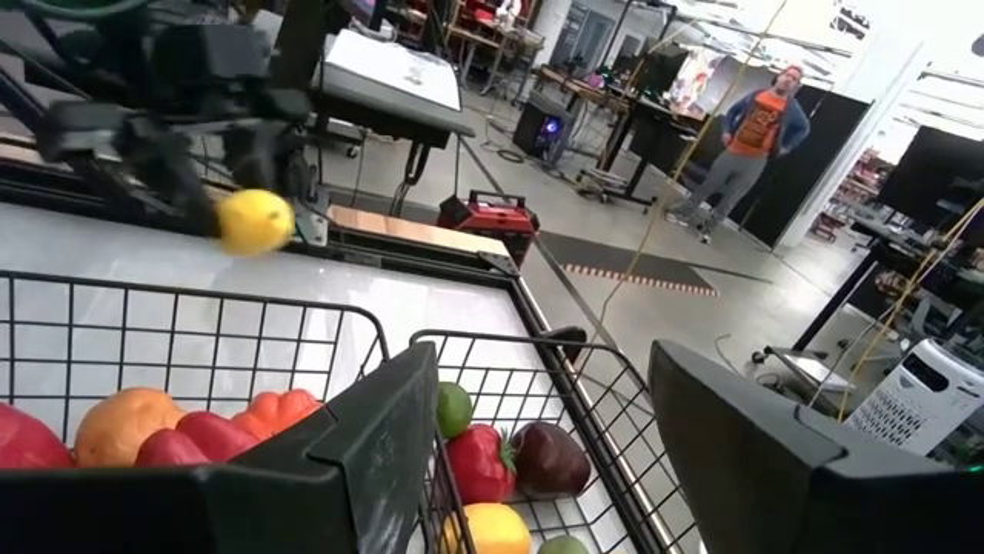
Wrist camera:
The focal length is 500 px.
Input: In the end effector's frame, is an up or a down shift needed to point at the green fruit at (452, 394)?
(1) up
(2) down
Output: 2
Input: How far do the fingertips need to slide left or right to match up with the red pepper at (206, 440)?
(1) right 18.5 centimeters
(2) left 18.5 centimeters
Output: 2
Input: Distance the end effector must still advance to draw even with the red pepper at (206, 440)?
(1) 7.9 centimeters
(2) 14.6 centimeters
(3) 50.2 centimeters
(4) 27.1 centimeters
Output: 2
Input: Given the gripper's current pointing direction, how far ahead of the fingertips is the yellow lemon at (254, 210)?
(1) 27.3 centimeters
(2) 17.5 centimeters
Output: 1
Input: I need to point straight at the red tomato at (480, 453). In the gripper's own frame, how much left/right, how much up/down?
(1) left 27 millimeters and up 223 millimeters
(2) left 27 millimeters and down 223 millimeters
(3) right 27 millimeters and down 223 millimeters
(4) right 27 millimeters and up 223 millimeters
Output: 2
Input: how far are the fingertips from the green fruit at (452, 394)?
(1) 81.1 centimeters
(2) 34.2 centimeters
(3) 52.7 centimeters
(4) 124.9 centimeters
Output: 2
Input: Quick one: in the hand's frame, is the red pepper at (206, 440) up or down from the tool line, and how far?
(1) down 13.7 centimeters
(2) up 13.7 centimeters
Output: 1
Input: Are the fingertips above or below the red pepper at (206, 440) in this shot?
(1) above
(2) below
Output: 1
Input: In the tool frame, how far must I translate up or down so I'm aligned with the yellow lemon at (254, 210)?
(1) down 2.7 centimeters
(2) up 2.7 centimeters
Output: 1
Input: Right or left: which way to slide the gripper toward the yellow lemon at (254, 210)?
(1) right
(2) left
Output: 2
